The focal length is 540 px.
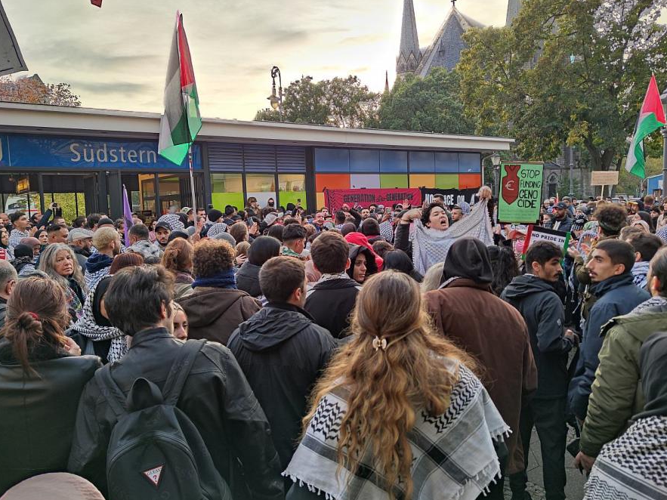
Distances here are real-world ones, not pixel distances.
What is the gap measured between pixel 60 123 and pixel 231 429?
49.9 ft

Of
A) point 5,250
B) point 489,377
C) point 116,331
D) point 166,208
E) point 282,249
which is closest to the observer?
point 489,377

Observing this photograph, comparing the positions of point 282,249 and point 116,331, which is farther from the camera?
point 282,249

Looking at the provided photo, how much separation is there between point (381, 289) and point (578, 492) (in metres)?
3.25

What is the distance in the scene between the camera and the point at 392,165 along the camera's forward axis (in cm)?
2513

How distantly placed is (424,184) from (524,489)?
23.2 metres

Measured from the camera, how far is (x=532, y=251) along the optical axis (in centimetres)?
417

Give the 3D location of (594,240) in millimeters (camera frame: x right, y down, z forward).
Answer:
(3025, -109, 6263)

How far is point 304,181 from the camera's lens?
2264 centimetres

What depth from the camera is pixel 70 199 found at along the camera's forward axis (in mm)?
17548

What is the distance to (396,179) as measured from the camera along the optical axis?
2528 centimetres

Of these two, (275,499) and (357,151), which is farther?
(357,151)

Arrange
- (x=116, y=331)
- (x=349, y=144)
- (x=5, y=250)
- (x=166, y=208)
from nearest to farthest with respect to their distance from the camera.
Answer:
(x=116, y=331) → (x=5, y=250) → (x=166, y=208) → (x=349, y=144)

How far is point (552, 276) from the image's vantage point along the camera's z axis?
13.6ft

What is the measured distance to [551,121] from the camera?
97.5ft

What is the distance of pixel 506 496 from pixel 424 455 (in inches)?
110

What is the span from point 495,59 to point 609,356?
32.6 metres

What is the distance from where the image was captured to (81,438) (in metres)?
2.32

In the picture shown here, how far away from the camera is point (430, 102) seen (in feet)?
160

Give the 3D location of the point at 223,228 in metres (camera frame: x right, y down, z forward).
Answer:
(-1.94, -0.38, 9.62)

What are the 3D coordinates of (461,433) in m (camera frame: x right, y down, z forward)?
(0.47, 0.67, 1.98)

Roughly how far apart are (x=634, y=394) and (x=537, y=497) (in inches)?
79.7
